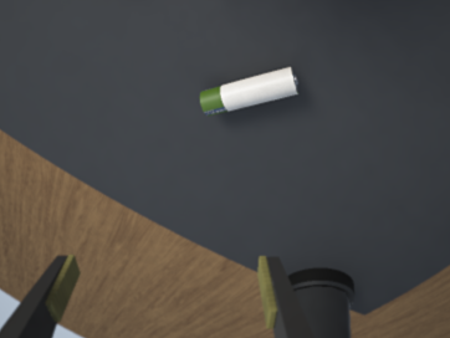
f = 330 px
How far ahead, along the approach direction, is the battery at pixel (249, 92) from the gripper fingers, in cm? 12.2 cm.
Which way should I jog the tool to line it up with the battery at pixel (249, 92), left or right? Right.
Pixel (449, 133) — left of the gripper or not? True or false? False.
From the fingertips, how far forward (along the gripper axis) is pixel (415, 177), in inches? 4.8 in.
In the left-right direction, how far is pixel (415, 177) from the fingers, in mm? Right 188 mm.
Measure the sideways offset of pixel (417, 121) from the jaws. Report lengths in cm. Right 17.0 cm.
